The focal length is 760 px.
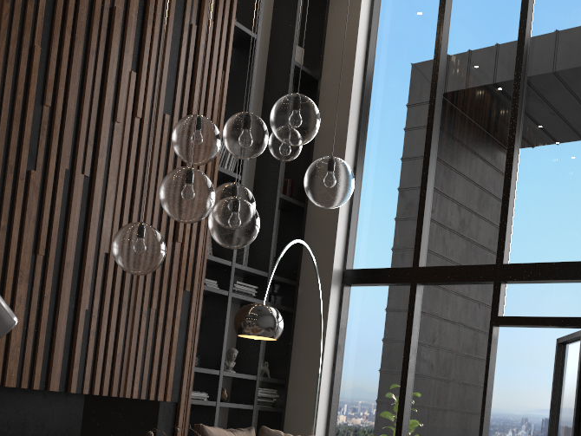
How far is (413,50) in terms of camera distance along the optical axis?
26.5 ft

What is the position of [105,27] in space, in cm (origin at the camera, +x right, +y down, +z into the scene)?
(-138, -138, 615)

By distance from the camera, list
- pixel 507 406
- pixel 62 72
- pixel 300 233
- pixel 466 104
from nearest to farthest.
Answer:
pixel 62 72 < pixel 466 104 < pixel 300 233 < pixel 507 406

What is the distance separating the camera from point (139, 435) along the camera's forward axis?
20.1ft

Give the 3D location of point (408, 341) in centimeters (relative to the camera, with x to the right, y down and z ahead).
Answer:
(111, 115, 708)

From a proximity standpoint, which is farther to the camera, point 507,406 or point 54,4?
point 507,406

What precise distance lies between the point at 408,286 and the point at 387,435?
146 centimetres

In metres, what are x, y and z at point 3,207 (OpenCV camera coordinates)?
(-1.93, -0.06, 5.33)

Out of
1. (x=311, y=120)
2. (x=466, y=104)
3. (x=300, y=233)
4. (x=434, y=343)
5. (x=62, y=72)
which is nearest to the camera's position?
(x=311, y=120)

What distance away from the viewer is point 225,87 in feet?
23.2

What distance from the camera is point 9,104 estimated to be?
549 centimetres

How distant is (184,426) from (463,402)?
2.51 m

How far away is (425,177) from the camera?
7.45 meters

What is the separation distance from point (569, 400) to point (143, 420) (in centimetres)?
366

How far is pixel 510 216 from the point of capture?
6.82 meters

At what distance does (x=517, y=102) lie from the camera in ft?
23.1

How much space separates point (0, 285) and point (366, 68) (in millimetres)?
4542

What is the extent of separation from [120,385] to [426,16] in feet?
15.6

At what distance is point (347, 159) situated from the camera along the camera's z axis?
314 inches

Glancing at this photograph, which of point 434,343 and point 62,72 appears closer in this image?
point 62,72

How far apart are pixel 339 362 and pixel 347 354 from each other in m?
0.12

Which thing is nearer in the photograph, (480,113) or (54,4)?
(54,4)

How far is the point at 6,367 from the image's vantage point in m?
5.20
